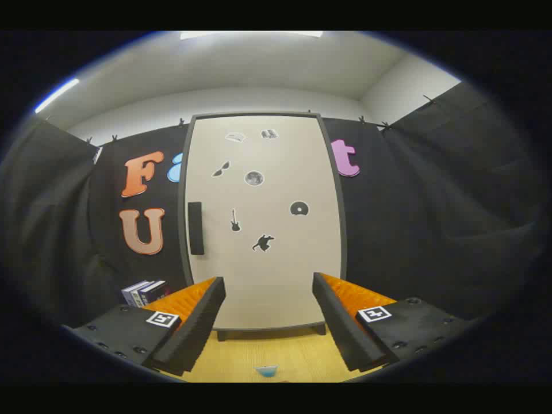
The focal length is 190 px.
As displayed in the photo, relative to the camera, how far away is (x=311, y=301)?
1.292 feet

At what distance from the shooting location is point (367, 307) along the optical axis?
3.09 inches

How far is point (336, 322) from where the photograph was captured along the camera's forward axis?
0.078 m

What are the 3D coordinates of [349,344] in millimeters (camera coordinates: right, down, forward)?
(34, 69, 57)

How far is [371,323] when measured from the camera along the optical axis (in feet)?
0.194

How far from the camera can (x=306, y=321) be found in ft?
1.252

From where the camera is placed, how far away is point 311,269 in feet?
1.342

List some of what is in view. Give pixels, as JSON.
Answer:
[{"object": "black vertical handle", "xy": [196, 228]}, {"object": "wooden tabletop", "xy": [262, 353]}, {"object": "tall cabinet", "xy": [264, 230]}]

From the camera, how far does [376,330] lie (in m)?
0.053

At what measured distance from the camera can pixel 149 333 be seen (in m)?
0.045
